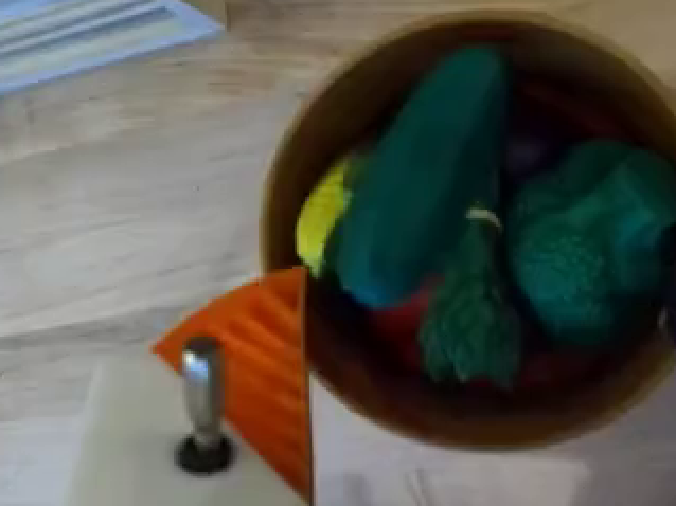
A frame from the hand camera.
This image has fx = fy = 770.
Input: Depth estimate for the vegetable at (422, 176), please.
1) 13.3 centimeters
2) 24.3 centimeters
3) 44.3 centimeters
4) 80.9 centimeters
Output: 2
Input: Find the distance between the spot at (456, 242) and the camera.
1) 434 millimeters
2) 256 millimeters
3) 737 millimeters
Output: 2
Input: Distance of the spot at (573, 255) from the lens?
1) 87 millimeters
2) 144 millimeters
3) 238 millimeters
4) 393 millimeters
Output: 3
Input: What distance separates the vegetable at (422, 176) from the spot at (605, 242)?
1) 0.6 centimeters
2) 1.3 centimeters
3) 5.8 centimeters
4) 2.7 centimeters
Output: 3
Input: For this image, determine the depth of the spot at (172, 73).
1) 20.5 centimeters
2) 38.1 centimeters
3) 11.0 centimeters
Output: 2
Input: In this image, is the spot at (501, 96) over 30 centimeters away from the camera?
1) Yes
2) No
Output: 2
